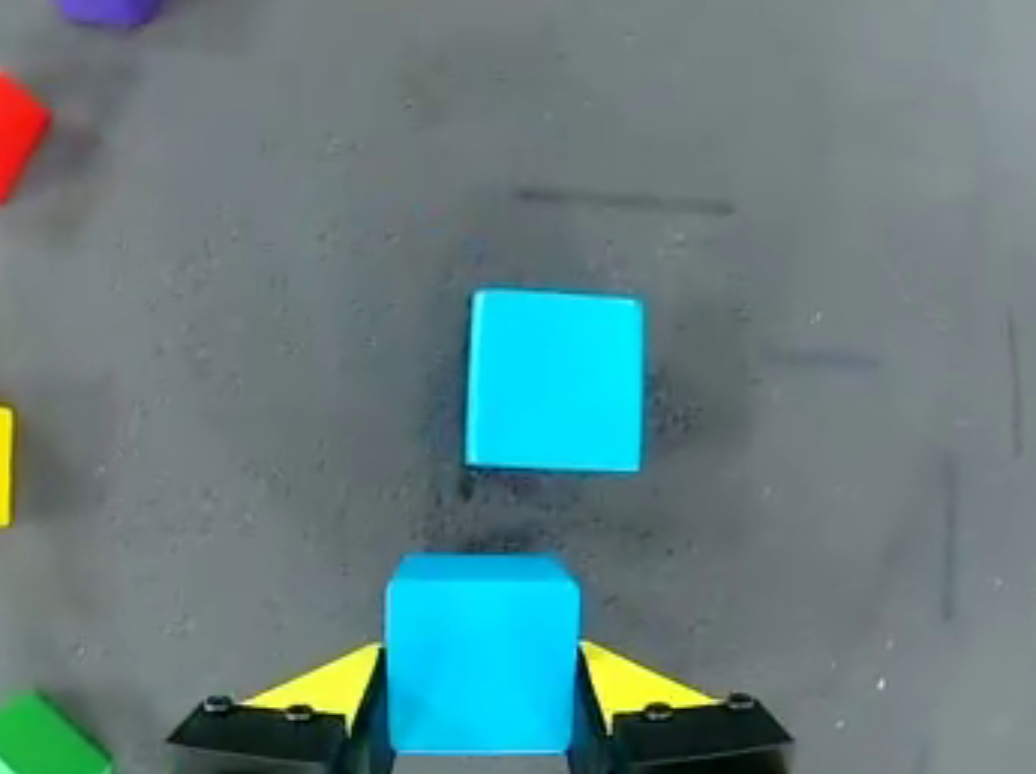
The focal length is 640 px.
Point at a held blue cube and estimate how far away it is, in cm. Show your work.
Location: (478, 652)
Edge pixels: (385, 655), (575, 655)
Size in pixels = 575 - 385 = 190 px
Physical size ≈ 2.9 cm
Distance = focal length · physical size / size in pixels = 640 · 2.9 / 190 = 9.8 cm
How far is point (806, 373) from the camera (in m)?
0.140
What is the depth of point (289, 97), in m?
0.137
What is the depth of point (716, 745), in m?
0.064
